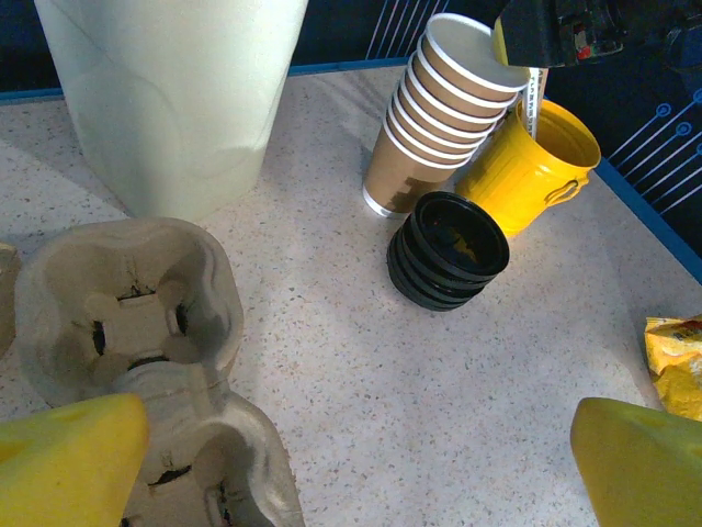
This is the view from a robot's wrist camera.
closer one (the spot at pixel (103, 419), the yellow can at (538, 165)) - the spot at pixel (103, 419)
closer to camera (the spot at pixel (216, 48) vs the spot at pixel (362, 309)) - the spot at pixel (216, 48)
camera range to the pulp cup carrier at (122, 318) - 257 mm
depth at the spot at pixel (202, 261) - 254 mm
